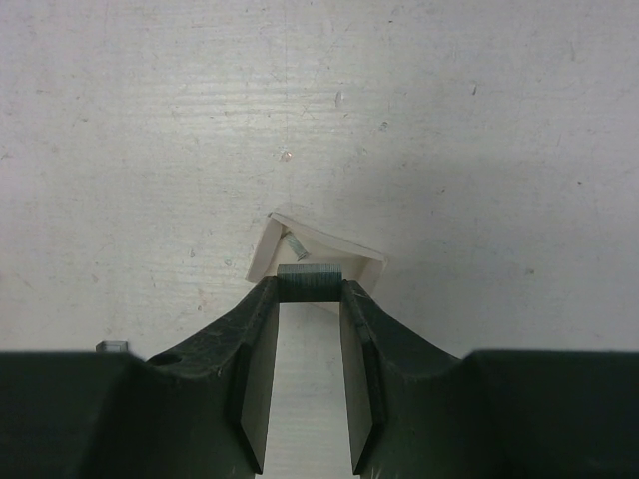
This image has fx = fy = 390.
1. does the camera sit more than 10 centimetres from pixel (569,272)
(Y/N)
Y.
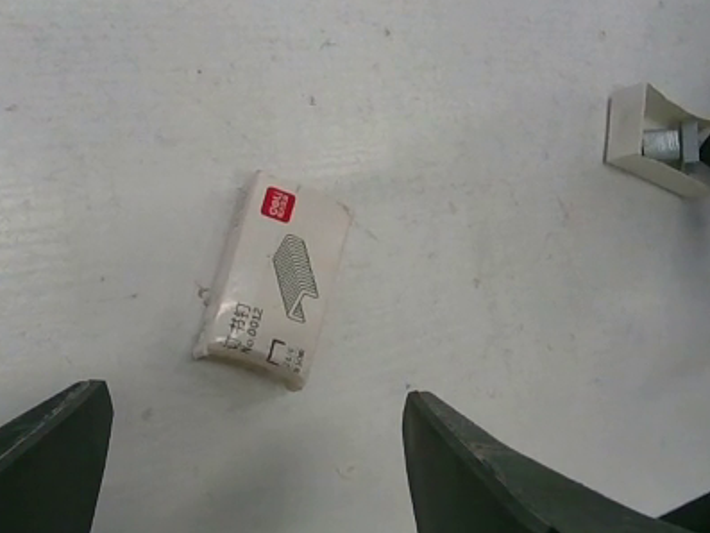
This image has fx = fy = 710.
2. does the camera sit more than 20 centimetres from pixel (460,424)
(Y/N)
N.
